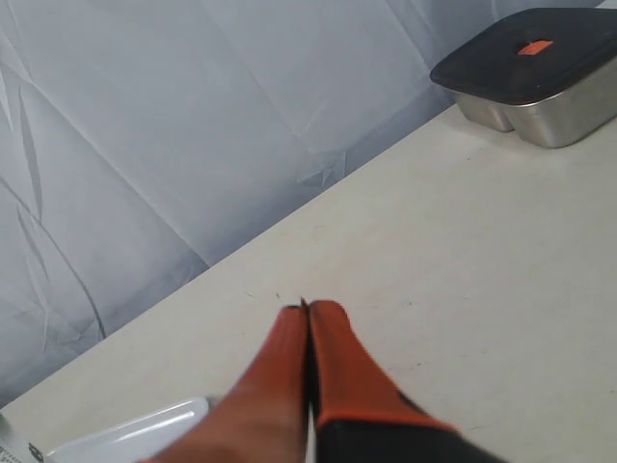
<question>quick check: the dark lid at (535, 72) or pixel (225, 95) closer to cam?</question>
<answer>the dark lid at (535, 72)</answer>
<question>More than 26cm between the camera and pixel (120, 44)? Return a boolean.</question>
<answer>true</answer>
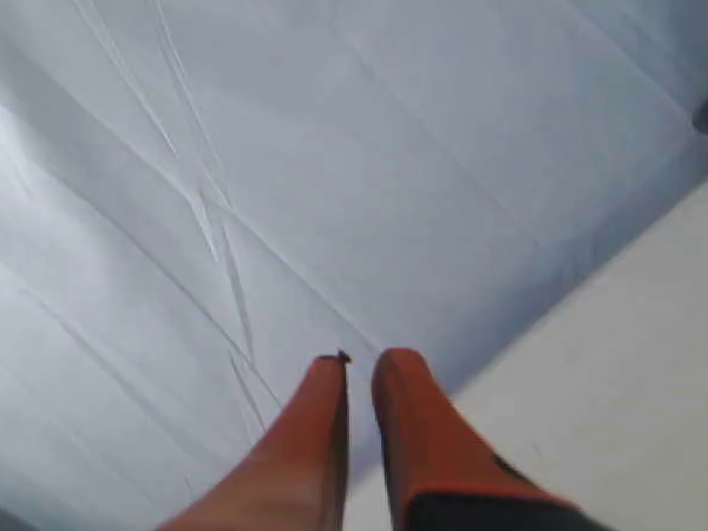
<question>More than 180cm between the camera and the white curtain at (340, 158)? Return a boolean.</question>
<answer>false</answer>
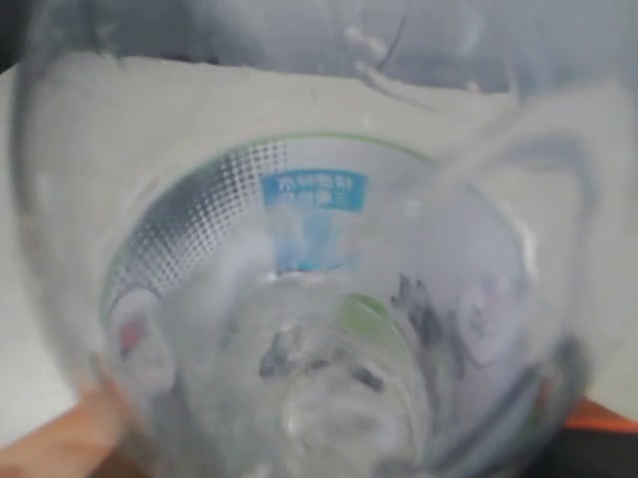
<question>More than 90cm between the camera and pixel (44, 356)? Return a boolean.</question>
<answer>false</answer>
